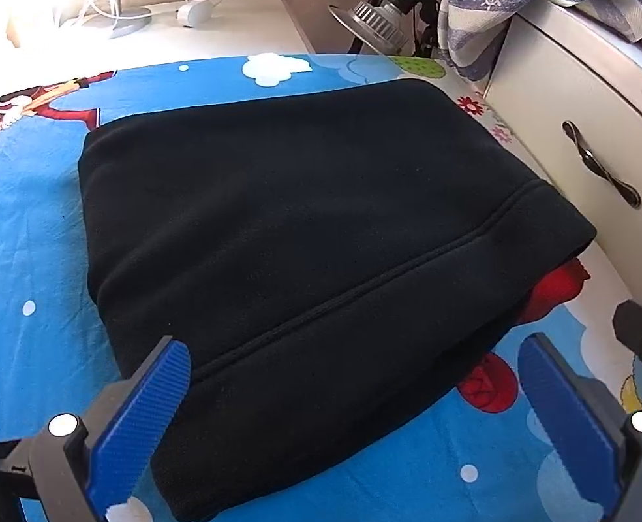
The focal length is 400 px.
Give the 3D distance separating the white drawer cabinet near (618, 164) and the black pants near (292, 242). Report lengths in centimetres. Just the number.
32.4

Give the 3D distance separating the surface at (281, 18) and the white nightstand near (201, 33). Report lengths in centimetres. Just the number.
15.8

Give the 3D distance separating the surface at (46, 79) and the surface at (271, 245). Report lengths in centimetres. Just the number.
55.1

